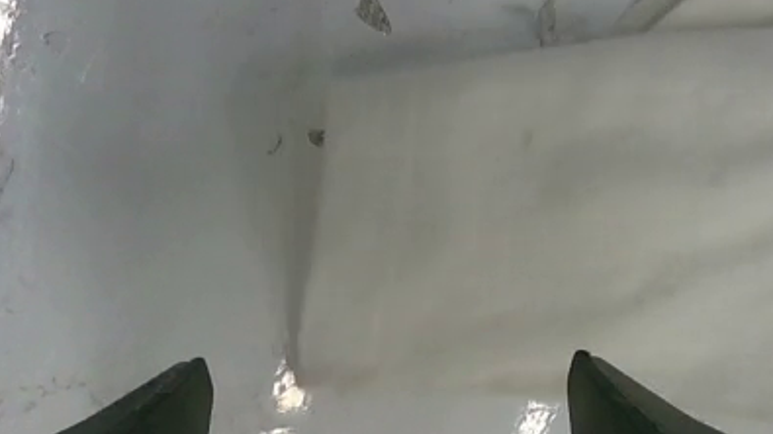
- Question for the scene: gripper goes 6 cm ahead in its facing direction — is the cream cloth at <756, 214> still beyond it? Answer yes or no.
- yes
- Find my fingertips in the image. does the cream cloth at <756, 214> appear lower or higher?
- higher
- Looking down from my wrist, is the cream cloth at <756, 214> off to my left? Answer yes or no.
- no
